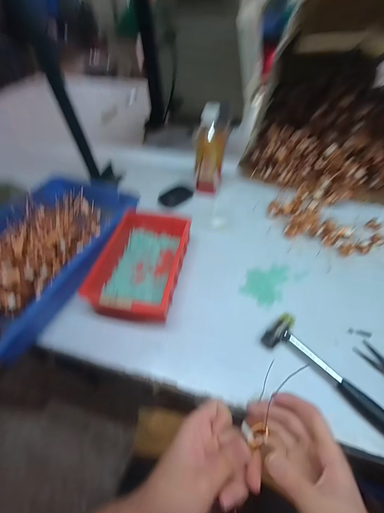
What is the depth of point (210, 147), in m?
0.484
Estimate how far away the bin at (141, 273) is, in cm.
40.1
